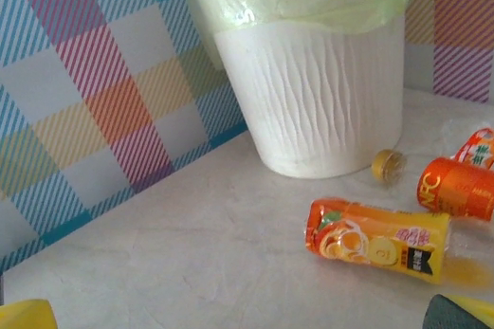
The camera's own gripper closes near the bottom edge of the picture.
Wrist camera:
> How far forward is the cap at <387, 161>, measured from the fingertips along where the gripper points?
Something like 33.2 cm.
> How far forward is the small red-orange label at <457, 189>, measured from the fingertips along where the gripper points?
Something like 24.5 cm.
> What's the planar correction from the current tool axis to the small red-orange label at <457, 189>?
Move 21.0 cm to the right and 9.4 cm down.
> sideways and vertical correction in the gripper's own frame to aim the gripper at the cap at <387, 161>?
To center the cap at <387, 161> on the tool axis, the gripper moves 17.6 cm to the right and 10.4 cm down.
